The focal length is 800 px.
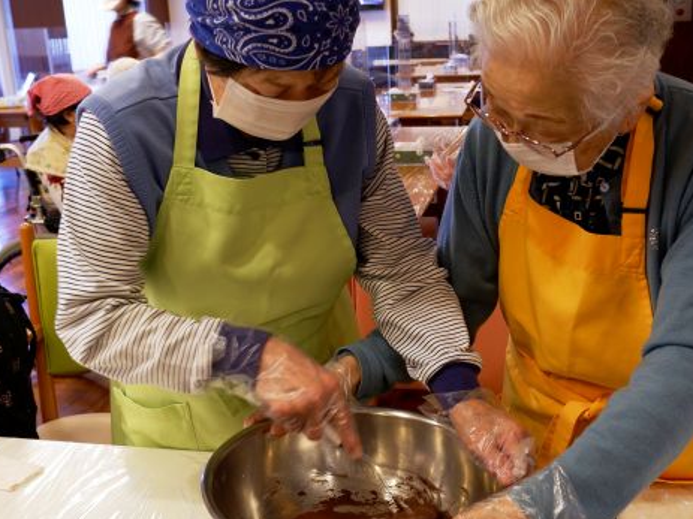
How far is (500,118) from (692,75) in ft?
8.24

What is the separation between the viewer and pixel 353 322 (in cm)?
144

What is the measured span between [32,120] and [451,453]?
6.48 meters

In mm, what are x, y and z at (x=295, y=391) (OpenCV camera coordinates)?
(-60, 154, 946)

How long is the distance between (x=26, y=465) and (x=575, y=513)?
0.77 meters

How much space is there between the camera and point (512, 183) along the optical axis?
1174mm

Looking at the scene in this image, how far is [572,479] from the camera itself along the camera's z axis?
81cm

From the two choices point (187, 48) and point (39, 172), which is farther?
point (39, 172)

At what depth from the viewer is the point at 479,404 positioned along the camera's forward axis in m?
1.06

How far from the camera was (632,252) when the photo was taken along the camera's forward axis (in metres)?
1.06

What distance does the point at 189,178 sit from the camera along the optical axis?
1.08m

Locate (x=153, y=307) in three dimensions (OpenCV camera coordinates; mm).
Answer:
(-261, 64, 1081)

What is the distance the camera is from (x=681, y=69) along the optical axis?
316 cm

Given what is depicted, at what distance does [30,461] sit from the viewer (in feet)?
3.84

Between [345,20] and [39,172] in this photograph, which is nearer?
[345,20]

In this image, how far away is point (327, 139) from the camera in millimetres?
1179

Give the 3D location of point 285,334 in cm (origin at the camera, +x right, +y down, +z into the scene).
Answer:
(-10, 12, 124)

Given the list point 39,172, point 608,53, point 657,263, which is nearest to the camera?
point 608,53

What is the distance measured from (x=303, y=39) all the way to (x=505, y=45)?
0.23 metres

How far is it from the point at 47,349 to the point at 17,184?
20.7ft

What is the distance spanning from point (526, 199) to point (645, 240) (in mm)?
181

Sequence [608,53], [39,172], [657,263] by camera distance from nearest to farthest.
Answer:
1. [608,53]
2. [657,263]
3. [39,172]

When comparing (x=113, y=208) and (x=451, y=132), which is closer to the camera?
(x=113, y=208)
